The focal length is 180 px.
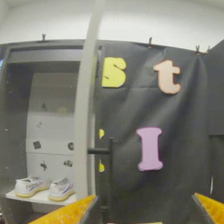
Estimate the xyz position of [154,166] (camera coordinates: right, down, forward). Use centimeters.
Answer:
(27.0, 40.0, 110.0)

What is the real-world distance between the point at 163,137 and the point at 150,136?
0.294 feet

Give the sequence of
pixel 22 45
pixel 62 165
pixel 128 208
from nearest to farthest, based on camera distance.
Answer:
1. pixel 22 45
2. pixel 62 165
3. pixel 128 208

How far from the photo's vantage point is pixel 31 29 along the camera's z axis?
63.84 inches

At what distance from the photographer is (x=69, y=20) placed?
164.7cm

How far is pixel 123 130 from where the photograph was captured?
3.810 ft

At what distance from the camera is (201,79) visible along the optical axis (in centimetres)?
121.9

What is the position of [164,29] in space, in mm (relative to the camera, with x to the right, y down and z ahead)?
(463, -919, 1509)

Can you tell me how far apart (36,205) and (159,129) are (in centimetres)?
92.5

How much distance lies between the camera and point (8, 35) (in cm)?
159.6

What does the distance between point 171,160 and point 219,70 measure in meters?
0.780

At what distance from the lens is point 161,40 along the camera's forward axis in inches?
53.75

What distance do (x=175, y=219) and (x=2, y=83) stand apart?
4.535ft

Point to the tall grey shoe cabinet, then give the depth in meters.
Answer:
[13, 147], 0.688 meters

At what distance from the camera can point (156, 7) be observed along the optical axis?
1648 millimetres

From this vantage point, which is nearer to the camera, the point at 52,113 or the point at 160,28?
the point at 52,113

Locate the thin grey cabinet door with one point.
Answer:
[85,107]

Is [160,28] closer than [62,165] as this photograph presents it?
No

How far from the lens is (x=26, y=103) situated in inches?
32.75
